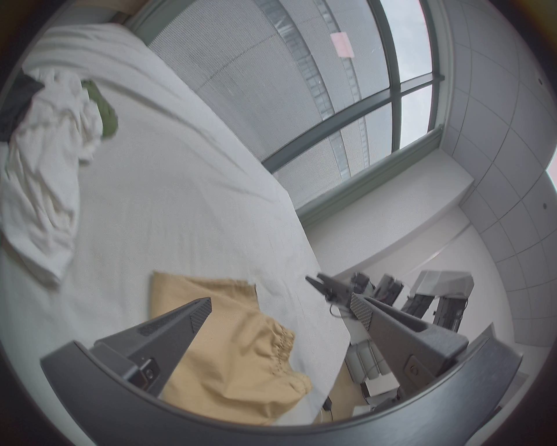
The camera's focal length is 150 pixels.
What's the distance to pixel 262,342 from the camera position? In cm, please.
22.5 centimeters
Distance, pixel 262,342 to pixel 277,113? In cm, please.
141.0 centimeters
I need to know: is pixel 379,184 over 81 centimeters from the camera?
yes
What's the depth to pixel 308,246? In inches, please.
43.7 inches
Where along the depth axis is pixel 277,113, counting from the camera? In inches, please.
42.4 inches
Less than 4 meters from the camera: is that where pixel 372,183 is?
yes
